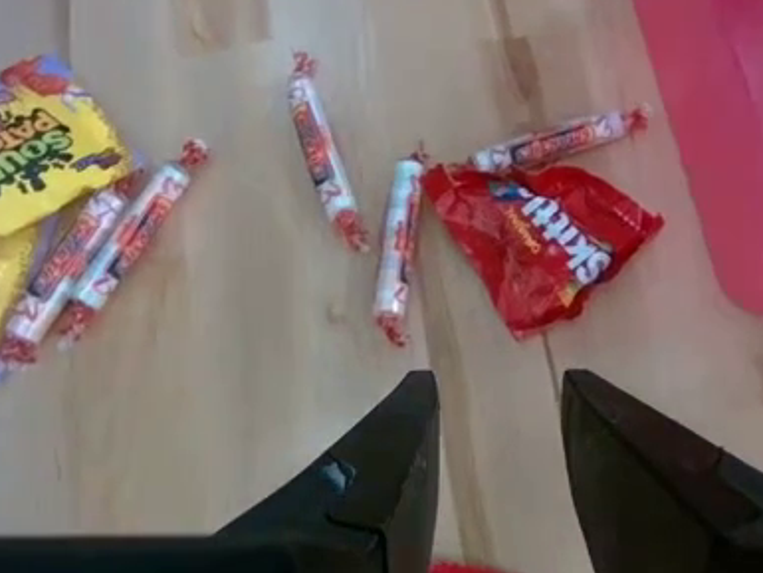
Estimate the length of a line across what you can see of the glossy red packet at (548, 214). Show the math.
Real size ≈ 5.9 cm
Endpoints: (472, 262), (603, 180)
Size in the image = √((603 − 472)² + (262 − 180)²) = 155 px
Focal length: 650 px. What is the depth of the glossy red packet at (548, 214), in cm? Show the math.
Distance = focal length × real size ÷ size in the image = 650 × 5.9 ÷ 155 = 24.7 cm
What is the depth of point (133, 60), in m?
0.276
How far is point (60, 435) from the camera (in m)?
0.233
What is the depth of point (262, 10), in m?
0.285
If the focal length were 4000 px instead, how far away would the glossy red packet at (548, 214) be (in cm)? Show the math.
Distance = focal length × real size ÷ size in the image = 4000 × 5.9 ÷ 155 = 152.3 cm
